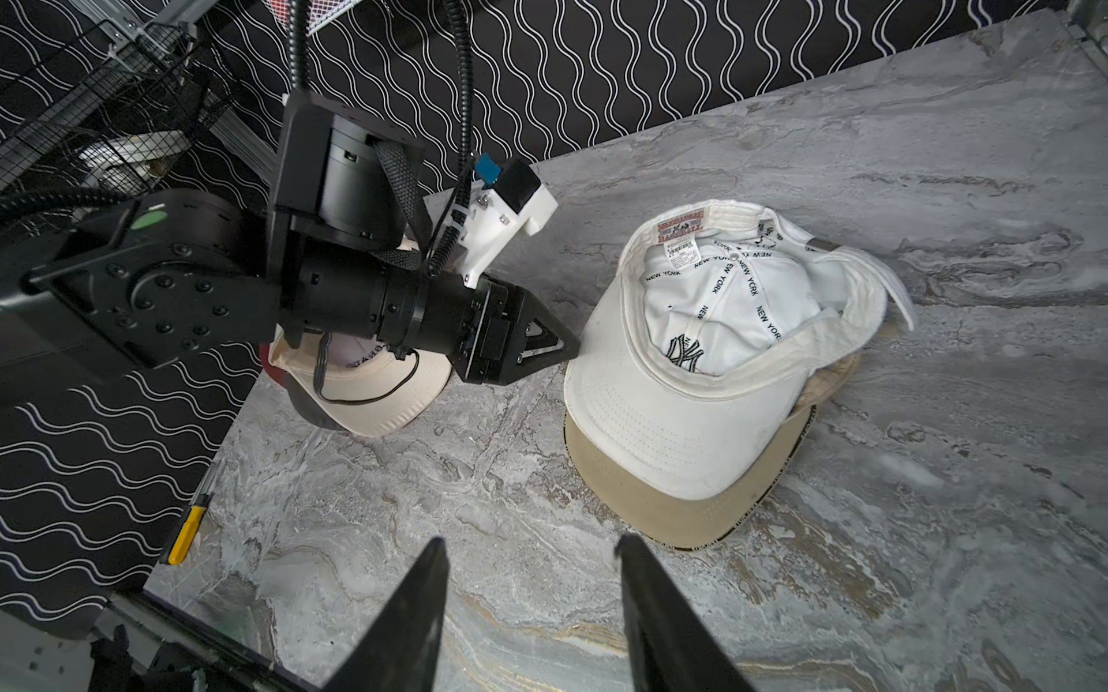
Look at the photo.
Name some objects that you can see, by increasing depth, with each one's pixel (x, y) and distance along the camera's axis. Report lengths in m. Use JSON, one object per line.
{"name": "white baseball cap", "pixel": [710, 330], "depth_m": 0.300}
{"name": "beige cap", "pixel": [374, 374], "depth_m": 0.502}

